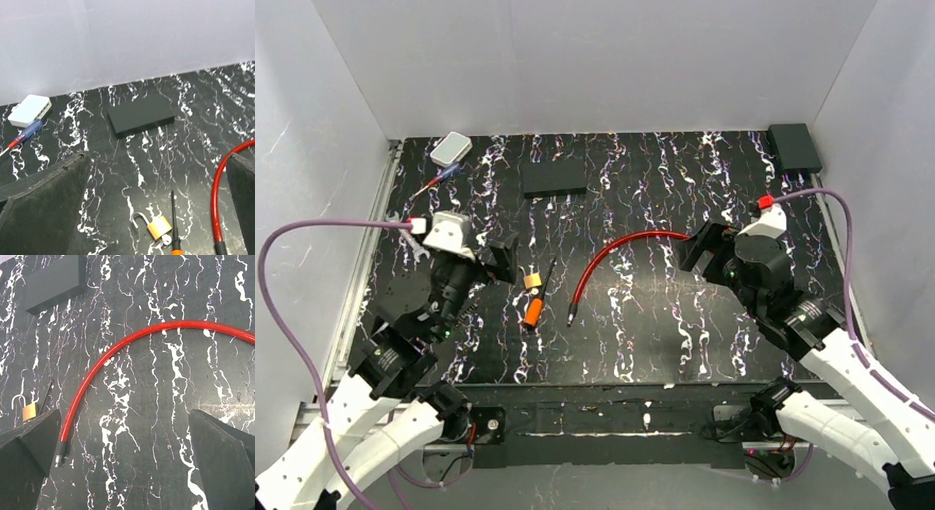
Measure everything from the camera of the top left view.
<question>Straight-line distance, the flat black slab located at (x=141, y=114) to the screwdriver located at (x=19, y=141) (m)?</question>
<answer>about 0.307 m</answer>
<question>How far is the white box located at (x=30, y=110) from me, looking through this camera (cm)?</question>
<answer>about 61.9 cm</answer>
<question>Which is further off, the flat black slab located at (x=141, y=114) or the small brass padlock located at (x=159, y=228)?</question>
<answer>the flat black slab</answer>
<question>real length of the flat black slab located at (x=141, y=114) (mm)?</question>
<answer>about 166 mm</answer>
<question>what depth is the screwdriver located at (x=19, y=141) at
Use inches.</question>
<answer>about 22.2 in</answer>
